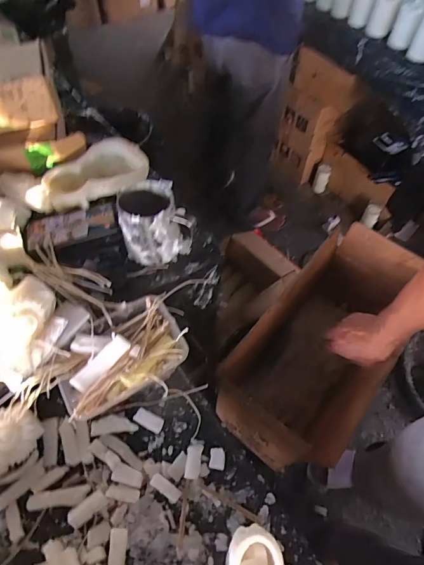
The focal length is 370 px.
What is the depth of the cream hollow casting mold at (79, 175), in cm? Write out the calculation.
Endpoints: (30, 206), (143, 151)
Physical span ~ 23.0 cm
Span in the image = sqrt((143 - 30)**2 + (206 - 151)**2) = 126 px
Depth = focal length * physical span / span in the image = 370 * 23.0 / 126 = 67.5 cm
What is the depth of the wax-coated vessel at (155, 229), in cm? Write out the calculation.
Endpoints: (155, 180), (155, 268)
Physical span ~ 13.9 cm
Span in the image = 268 - 180 = 88 px
Depth = focal length * physical span / span in the image = 370 * 13.9 / 88 = 58.4 cm
